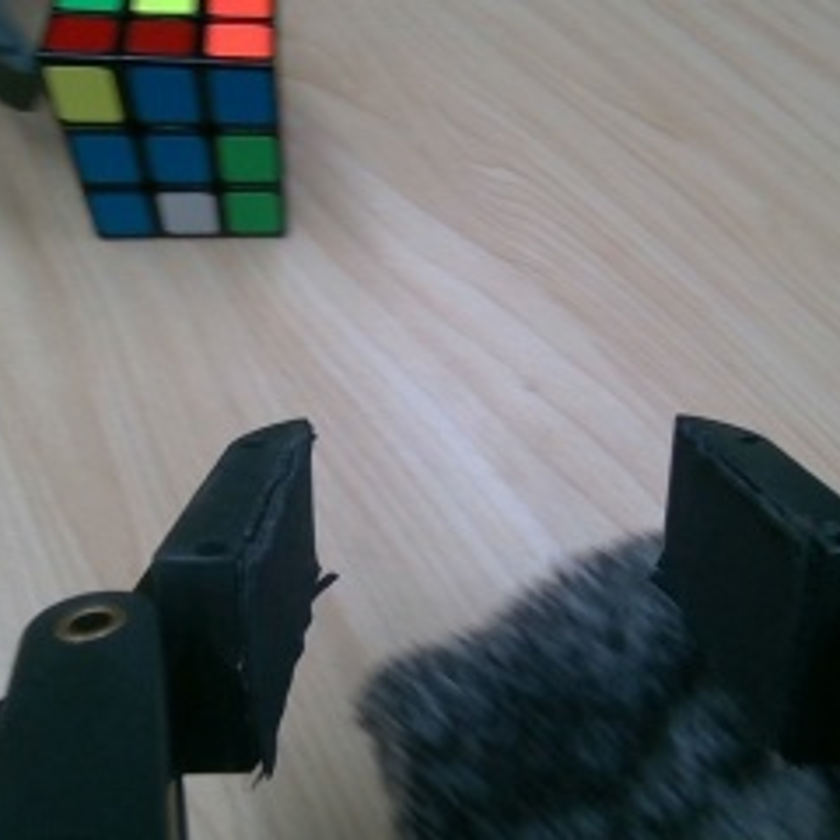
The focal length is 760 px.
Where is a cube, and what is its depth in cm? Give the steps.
Pixel: (159, 64)
Edges: (57, 119), (278, 119)
Apparent span = 278 − 57 = 221 px
Physical span ≈ 5.5 cm
Depth = focal length × physical span / apparent span = 760 × 5.5 / 221 = 18.9 cm
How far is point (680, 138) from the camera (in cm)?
28.2
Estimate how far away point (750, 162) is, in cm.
27.8
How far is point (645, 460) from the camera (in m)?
0.198
